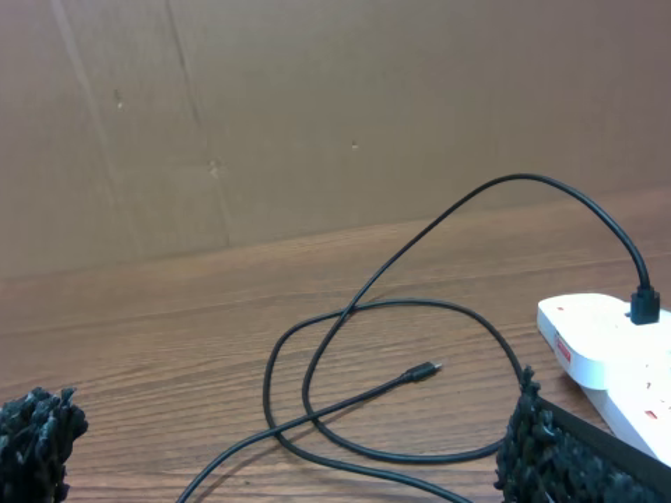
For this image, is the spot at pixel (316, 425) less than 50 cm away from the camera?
yes
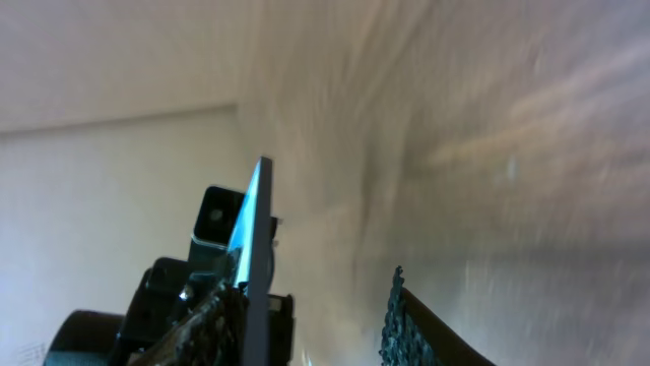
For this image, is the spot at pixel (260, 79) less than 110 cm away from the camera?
yes
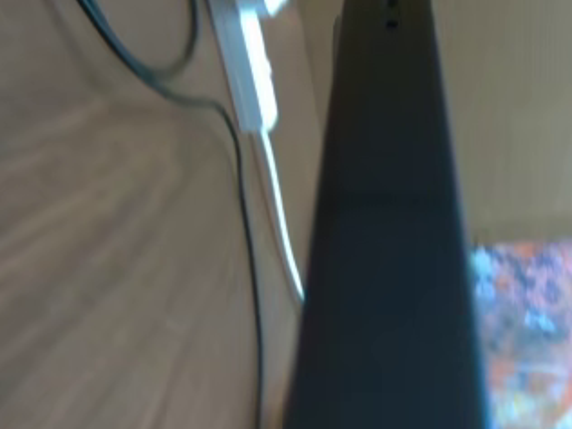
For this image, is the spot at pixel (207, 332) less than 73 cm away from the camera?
yes
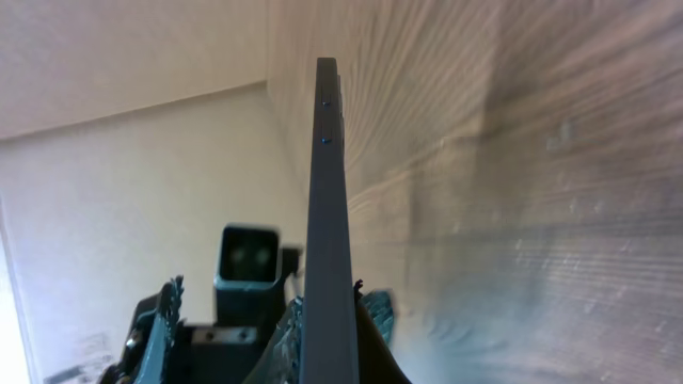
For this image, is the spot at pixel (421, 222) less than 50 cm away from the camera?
yes
